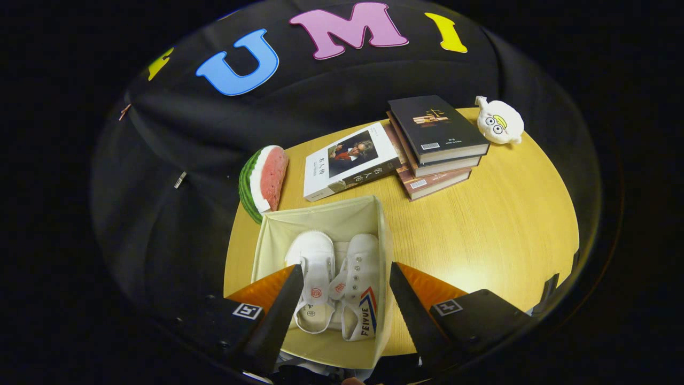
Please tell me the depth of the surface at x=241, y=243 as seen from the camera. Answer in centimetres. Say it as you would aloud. fifty-two centimetres
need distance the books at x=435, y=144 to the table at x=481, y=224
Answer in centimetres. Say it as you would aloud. twenty-one centimetres
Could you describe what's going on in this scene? A gripper reaches over a light wooden table, with an open beige bin holding a pair of white shoes between its jaws. Several books, a watermelon-slice plush and a white toy with a face sit farther back on the table. Behind it is a dark backdrop with colourful letters on it.
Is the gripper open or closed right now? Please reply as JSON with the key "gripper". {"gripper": "open"}
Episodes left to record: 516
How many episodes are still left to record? There are 516 episodes left to record.
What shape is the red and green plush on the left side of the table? A watermelon slice
